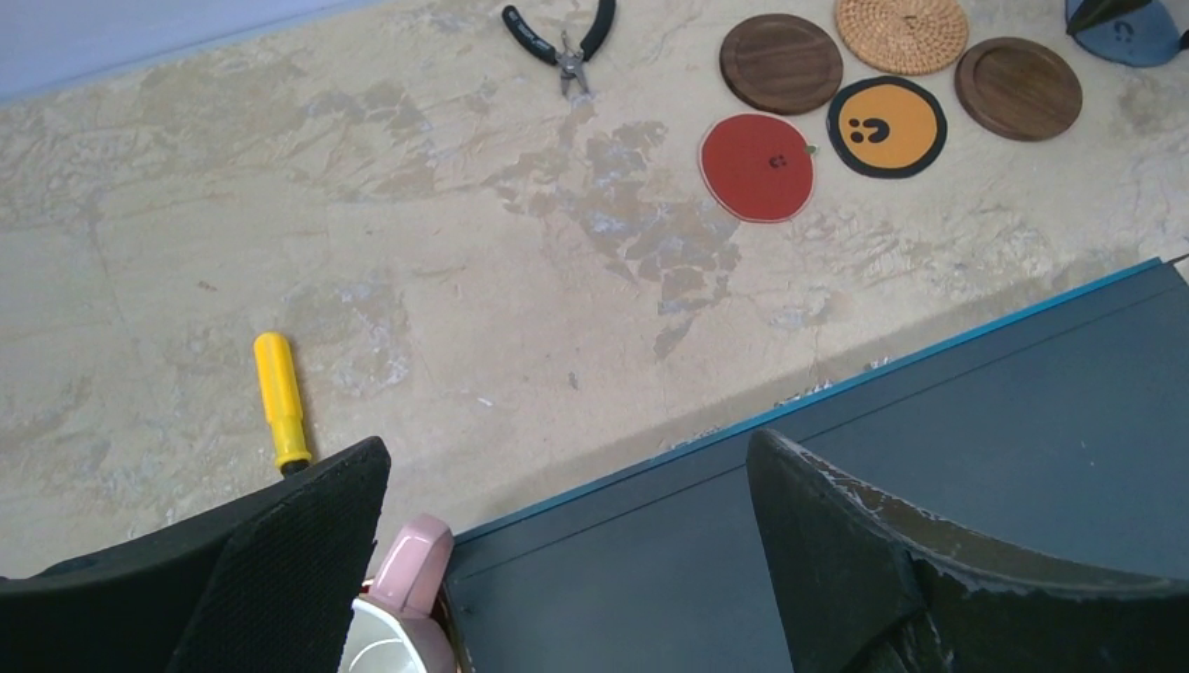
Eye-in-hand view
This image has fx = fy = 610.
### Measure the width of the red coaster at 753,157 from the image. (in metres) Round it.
0.08 metres

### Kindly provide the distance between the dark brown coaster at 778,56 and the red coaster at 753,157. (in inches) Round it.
3 inches

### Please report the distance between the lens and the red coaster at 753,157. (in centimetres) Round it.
42 centimetres

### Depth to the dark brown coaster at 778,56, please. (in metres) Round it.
0.44 metres

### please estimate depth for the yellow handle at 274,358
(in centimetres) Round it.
35 centimetres

